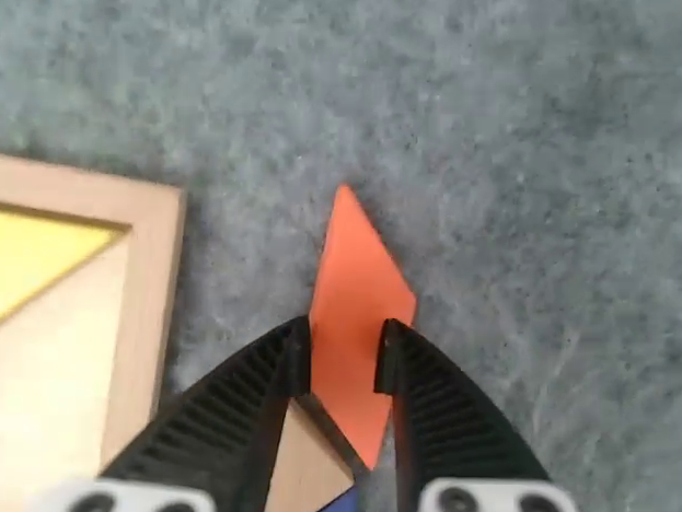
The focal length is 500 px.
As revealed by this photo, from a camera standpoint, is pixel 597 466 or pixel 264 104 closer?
pixel 264 104

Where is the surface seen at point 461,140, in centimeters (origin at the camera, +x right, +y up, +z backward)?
(3.0, 2.9, -12.3)

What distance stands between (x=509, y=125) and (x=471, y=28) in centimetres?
2.5

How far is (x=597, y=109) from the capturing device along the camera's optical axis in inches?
4.93

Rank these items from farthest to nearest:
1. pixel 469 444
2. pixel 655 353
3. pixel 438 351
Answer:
pixel 655 353
pixel 438 351
pixel 469 444

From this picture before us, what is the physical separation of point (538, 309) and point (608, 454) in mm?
49

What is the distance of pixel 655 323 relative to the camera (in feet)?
0.451

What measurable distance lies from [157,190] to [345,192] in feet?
0.139

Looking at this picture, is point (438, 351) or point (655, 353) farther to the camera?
point (655, 353)

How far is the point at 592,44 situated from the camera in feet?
0.401

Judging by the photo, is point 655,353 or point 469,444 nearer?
point 469,444

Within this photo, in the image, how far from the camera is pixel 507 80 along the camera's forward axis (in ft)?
0.400

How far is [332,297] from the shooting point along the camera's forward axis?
0.122m

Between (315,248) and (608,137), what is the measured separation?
0.259ft

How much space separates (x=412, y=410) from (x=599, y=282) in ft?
0.235

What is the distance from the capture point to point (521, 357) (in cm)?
13.5

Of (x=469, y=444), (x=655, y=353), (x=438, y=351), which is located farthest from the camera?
(x=655, y=353)

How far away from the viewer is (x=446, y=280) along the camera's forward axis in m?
0.129

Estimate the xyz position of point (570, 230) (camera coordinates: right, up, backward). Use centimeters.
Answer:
(6.0, 0.7, -13.0)

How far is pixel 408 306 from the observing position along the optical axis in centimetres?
12.5

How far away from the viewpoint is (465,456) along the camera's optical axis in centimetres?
8.3

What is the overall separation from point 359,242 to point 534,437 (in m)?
0.075

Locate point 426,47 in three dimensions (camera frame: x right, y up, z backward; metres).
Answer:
(0.020, 0.050, -0.119)
